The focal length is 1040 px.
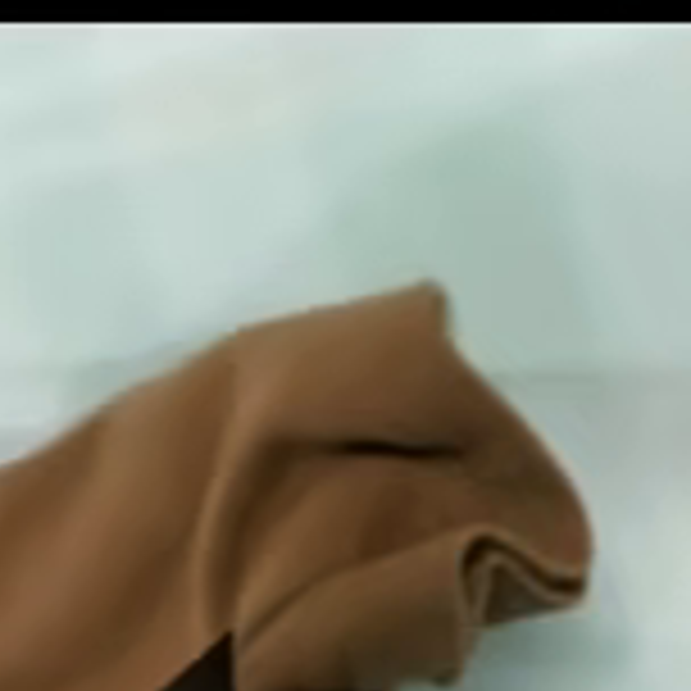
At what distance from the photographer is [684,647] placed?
16.6 centimetres

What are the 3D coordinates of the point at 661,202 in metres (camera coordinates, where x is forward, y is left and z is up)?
(0.147, -0.042, 0.019)

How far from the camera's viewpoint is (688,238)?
14.7cm

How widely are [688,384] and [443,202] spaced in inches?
1.75

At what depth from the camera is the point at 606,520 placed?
0.167 m

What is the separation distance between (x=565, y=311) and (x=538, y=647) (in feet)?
0.199

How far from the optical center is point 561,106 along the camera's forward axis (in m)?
0.149

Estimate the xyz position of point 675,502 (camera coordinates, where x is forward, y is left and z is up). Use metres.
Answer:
(0.160, -0.049, -0.024)

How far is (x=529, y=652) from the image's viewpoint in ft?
0.594

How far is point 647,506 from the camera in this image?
16.3 cm

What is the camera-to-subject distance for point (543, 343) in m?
0.163

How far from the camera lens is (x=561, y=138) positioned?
0.494 ft

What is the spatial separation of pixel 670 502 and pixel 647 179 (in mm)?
48

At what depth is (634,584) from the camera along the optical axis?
0.168 meters

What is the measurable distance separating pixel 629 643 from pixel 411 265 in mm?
71

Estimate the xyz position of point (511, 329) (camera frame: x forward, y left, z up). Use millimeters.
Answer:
(166, -25, 2)

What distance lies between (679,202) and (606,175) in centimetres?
1.0
